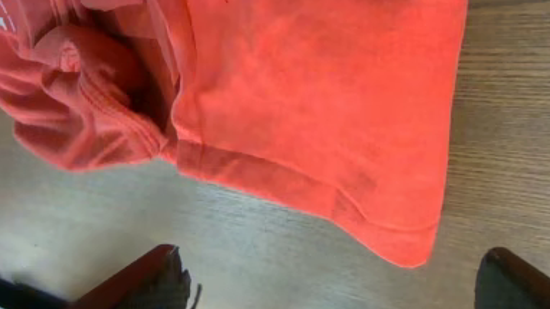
Say how far the tool tip is from the T-shirt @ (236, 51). Use cm. Leave out the unit. -> 13.2
